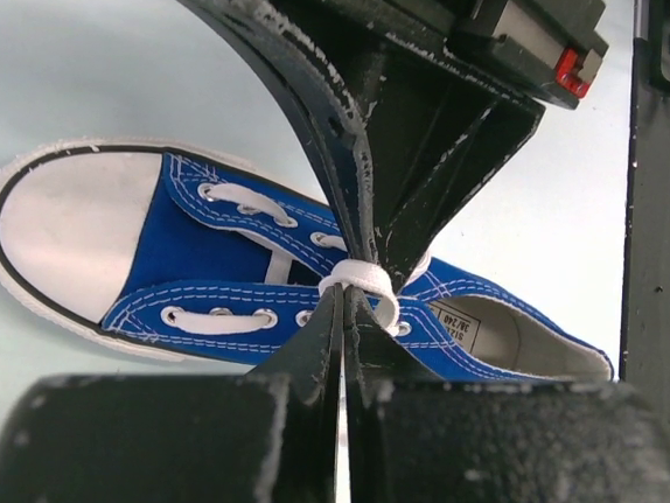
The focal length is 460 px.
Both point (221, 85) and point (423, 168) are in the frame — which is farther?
point (221, 85)

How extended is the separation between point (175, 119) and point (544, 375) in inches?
8.51

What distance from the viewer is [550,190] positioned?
11.45 inches

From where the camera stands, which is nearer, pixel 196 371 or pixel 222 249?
pixel 222 249

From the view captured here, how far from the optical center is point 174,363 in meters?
0.21

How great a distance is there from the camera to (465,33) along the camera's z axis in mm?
95

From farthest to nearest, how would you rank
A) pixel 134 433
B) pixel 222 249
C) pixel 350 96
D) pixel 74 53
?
pixel 74 53, pixel 222 249, pixel 350 96, pixel 134 433

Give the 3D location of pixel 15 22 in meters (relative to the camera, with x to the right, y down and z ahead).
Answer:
(-0.139, -0.099, 0.199)

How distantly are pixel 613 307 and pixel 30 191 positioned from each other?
33.2cm

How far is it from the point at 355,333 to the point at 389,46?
0.06 meters

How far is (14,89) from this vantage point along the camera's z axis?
0.20 meters

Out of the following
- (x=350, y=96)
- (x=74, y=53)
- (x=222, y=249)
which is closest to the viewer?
(x=350, y=96)

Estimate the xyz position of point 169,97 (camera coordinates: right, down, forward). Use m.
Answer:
(-0.079, -0.073, 0.217)

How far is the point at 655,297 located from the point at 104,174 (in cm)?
34.8

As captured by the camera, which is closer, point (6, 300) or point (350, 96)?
point (350, 96)

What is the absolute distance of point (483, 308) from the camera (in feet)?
0.80

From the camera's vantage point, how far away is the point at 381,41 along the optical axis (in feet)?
0.29

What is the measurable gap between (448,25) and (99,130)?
17.3 centimetres

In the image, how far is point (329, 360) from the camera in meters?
0.09

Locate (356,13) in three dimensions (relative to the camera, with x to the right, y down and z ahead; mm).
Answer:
(4, -41, 78)

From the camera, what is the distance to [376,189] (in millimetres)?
129

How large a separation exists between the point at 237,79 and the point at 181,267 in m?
0.11

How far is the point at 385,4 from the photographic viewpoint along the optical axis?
0.263 ft
